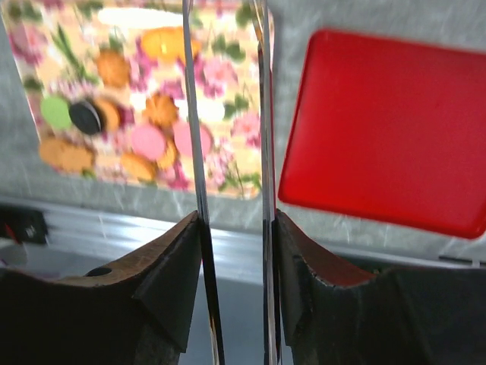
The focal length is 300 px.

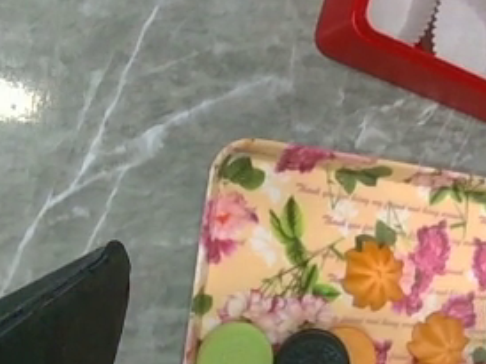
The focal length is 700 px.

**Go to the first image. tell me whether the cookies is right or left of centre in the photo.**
left

